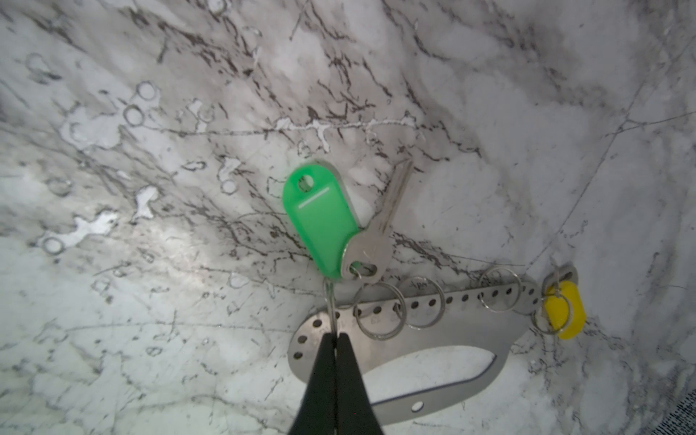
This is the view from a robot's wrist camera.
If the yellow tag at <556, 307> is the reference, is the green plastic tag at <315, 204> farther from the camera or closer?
closer

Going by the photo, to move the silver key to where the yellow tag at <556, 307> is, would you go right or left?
right

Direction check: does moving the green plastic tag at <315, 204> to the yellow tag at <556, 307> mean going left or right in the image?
right

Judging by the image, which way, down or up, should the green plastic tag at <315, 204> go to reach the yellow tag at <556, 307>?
down

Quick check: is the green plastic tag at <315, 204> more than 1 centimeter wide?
Yes

